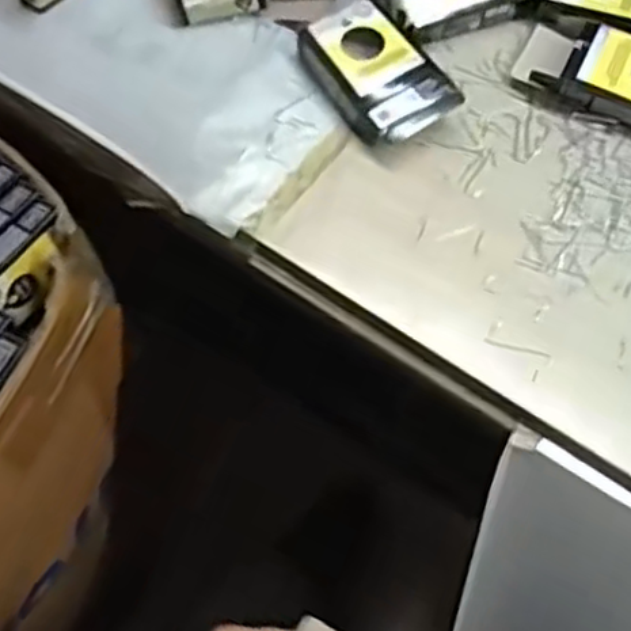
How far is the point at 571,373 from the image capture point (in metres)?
0.45

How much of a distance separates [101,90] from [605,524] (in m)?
0.37

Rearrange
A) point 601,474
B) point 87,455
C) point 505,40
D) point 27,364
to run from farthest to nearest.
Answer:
point 87,455 → point 505,40 → point 27,364 → point 601,474

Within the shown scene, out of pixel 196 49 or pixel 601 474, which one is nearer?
pixel 601 474

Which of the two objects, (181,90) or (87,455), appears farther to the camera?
(87,455)

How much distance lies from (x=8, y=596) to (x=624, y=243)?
47.6 centimetres

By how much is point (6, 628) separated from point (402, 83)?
19.12 inches

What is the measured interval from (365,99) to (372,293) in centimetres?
11.8

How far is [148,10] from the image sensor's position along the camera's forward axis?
1.853ft

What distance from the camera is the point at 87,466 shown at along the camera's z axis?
66.8 cm

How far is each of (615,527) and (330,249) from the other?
0.20 m

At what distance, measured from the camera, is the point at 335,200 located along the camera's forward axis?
502 millimetres

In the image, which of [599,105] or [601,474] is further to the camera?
[599,105]

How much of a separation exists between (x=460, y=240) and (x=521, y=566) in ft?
0.55

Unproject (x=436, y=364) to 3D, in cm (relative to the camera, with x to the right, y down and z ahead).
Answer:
(6.2, 2.4, 47.1)

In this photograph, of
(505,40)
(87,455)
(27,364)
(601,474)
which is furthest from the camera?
(87,455)

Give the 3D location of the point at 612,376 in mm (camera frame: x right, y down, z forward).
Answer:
(146, 29, 452)

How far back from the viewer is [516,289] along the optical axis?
18.63 inches

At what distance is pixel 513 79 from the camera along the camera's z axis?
0.53 m

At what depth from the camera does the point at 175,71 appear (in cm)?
54.9

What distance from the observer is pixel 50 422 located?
558mm

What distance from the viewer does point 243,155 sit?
0.52m

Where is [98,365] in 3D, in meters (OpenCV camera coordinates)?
(-0.143, 0.032, 0.598)
